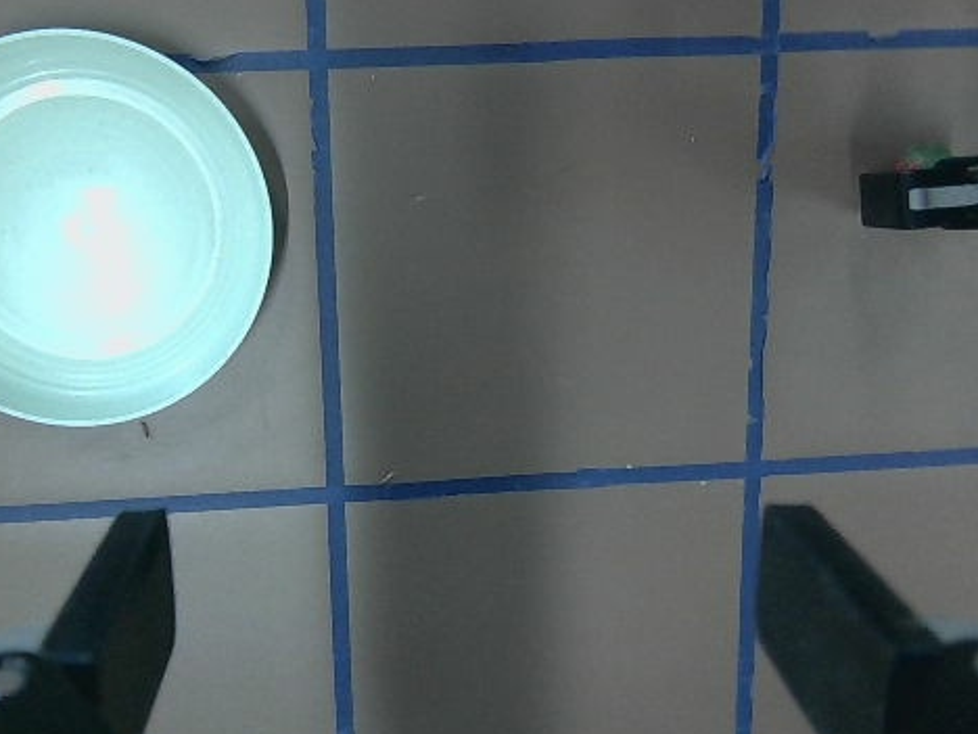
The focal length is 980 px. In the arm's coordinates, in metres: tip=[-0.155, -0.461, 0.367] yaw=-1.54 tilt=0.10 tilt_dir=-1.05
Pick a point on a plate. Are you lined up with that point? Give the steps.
Plate: pixel (67, 214)
Spot straight below the gripper: (370, 253)
Offset right in the image ≈ -0.153 m
Offset up in the image ≈ 0.025 m
Image right, in the arm's axes = (cos(yaw), sin(yaw)) = (cos(-1.54), sin(-1.54)) = (0.031, -1.000)
Image up, in the arm's axes = (-sin(yaw), cos(yaw)) = (1.000, 0.031)
Move = offset right · image right + offset up · image up = -0.153 · (0.031, -1.000) + 0.025 · (1.000, 0.031) = (0.020, 0.154) m
Target = tip + move = (-0.155, -0.461) + (0.020, 0.154) = (-0.135, -0.307) m
Length of the move = √(0.020² + 0.154²) = 0.155 m
Lined up (within 0.02 m)? 0.155 ≥ 0.02, so no
